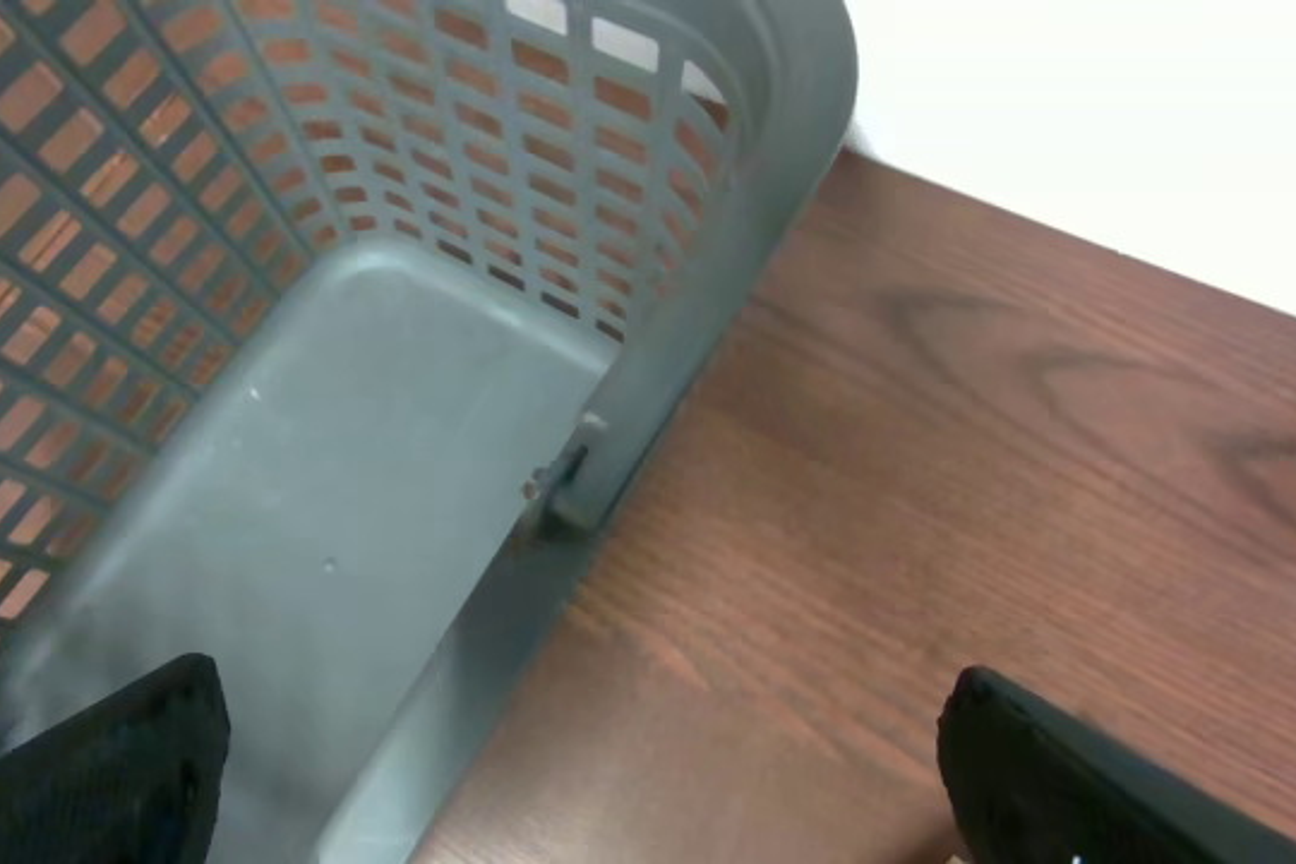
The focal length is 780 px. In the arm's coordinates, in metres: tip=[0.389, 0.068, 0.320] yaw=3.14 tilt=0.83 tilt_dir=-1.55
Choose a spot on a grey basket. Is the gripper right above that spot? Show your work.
Grey basket: at (373, 231)
Where the gripper would land: (609, 728)
Gap right in the image ≈ -0.138 m
Gap up in the image ≈ 0.273 m
Image right, in the arm's axes = (cos(yaw), sin(yaw)) = (cos(3.14), sin(3.14)) = (-1.000, 0.002)
Image up, in the arm's axes = (-sin(yaw), cos(yaw)) = (-0.002, -1.000)
Move = gap right × image right + gap up × image up = -0.138 × (-1.000, 0.002) + 0.273 × (-0.002, -1.000) = (0.137, -0.273) m
Target = tip + move = (0.389, 0.068) + (0.137, -0.273) = (0.526, -0.205) m
Length of the move = √(0.137² + (-0.273)²) = 0.305 m
Lined up (within 0.02 m)? 0.305 ≥ 0.02, so no
